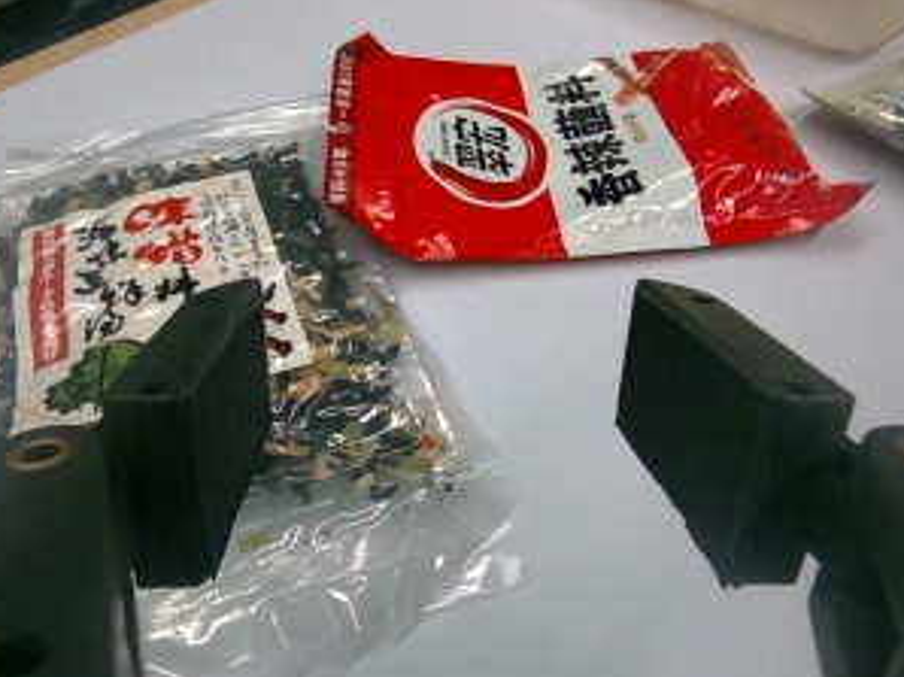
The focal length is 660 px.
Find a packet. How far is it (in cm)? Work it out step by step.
Pixel: (602, 156)
Edges: (329, 145), (806, 158)
Size in pixels = √((806 - 329)² + (158 - 145)²) = 477 px
Physical size ≈ 20.3 cm
Distance = focal length · physical size / size in pixels = 660 · 20.3 / 477 = 28.1 cm
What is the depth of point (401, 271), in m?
0.28
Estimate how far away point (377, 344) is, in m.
0.23
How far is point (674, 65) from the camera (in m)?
0.33
